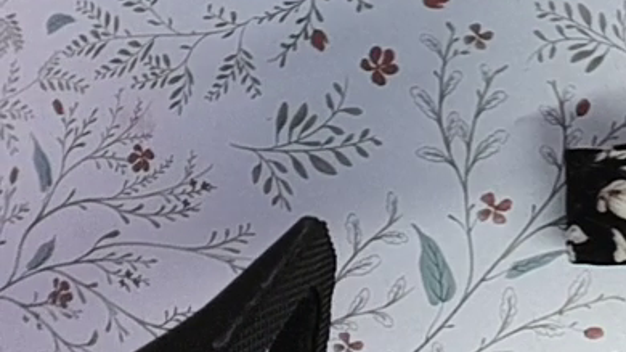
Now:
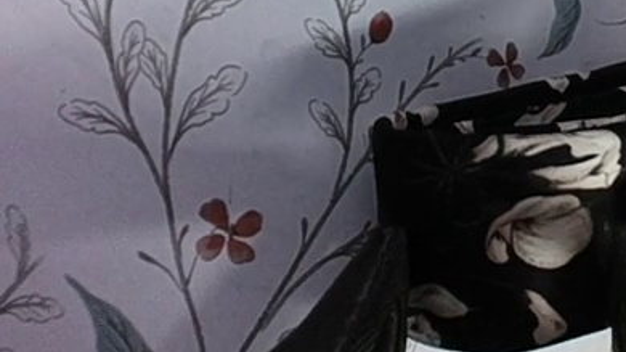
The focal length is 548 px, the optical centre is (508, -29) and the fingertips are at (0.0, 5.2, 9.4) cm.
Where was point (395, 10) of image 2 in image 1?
[592, 97]
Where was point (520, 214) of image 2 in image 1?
[613, 188]
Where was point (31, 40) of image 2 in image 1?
[403, 122]
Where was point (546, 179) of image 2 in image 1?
out of view
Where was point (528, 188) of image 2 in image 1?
[618, 175]
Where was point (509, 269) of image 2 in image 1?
[606, 216]
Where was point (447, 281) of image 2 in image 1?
[580, 222]
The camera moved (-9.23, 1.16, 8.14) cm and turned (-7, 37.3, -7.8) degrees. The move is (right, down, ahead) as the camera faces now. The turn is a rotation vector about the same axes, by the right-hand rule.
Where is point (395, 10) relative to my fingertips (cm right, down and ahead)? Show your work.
In image 1: (592, 97)
Lens distortion: small
With the camera's turn undone = (592, 97) rotated by (7, -37.3, 7.8) degrees = (196, 22)
Shift in x = 196 − 395 = -199 px
Pixels from centre = 196 − 508 = -312 px
Depth = (focal length × move right − pixels from centre × move ahead) / shift = (548 × (-9.23) − (-312) × 8.14) / (-199) = (-5058.04 − (-2539.68)) / (-199) = -2518.36 / (-199) = 12.7 cm
Right of the camera = (x − centre x) × depth / focal length = (395 − 508) × 12.7 / 548 = -2.6 cm
Down from the camera = (y − centre y) × depth / focal length = (10 − (-29)) × 12.7 / 548 = 0.9 cm
Offset = (right, down, depth) − fingertips = (-2.6, 0.9, 12.7) − (0.0, 5.2, 9.4) = (-2.6, -4.3, 3.3) cm
Between the fingers? no
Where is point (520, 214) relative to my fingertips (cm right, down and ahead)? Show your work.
In image 1: (613, 188)
Lens distortion: significant, but it mostly cancels in the depth
With the camera's turn undone = (613, 188) rotated by (7, -37.3, 7.8) degrees = (209, 118)
Shift in x = 209 − 520 = -311 px
Pixels from centre = 209 − 508 = -299 px
Depth = (focal length × move right − pixels from centre × move ahead) / shift = (548 × (-9.23) − (-299) × 8.14) / (-311) = (-5058.04 − (-2433.86)) / (-311) = -2624.18 / (-311) = 8.4 cm
Right of the camera ≈ 0.2 cm
Down from the camera ≈ 4.0 cm
Offset = (right, down, depth) − fingertips = (0.2, 4.0, 8.4) − (0.0, 5.2, 9.4) = (0.2, -1.2, -1.0) cm
Between the fingers? maybe
